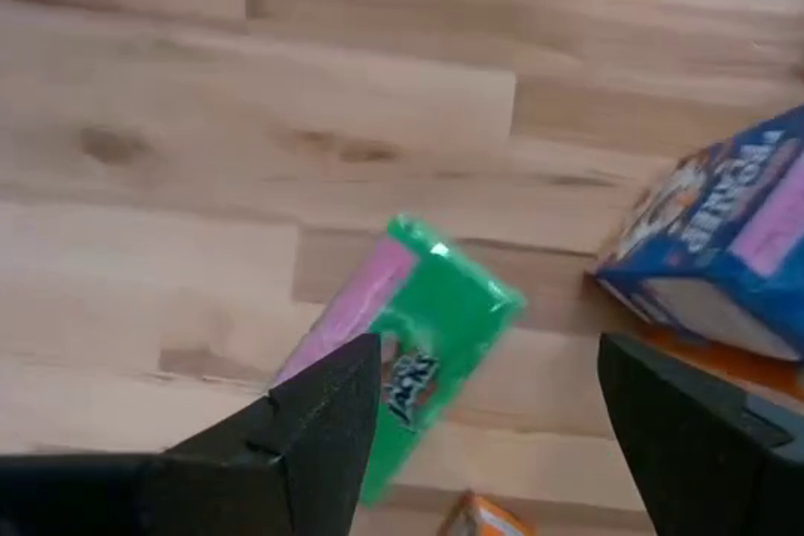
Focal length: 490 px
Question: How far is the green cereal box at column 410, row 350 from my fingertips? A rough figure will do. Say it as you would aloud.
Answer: Three centimetres.

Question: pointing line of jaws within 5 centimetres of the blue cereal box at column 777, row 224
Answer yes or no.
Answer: No.

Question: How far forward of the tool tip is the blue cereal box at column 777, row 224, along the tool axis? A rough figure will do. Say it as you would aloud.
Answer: Three centimetres.

